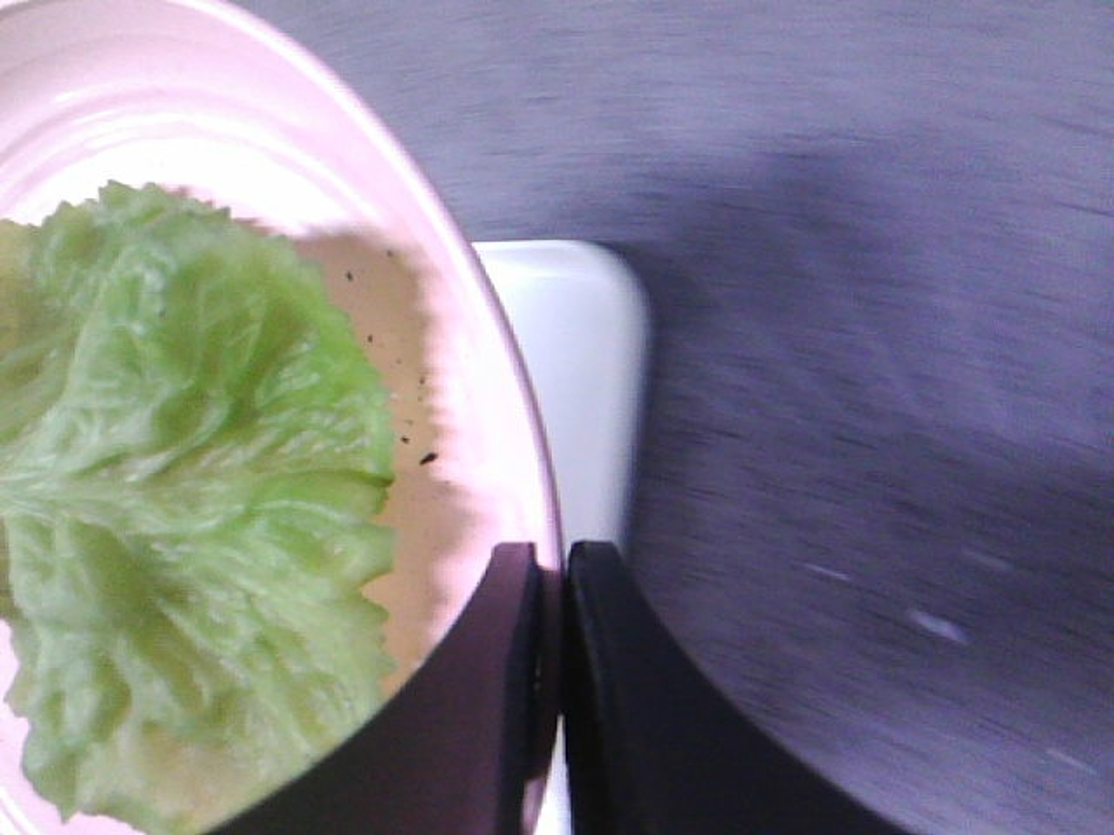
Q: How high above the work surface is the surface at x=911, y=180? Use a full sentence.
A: Relative to the work surface, the height of the surface at x=911, y=180 is 0 in.
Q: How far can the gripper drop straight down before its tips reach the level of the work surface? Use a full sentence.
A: The fingertips are 6 in off the work surface.
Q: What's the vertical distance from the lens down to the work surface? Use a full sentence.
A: The camera is 11 in above the work surface.
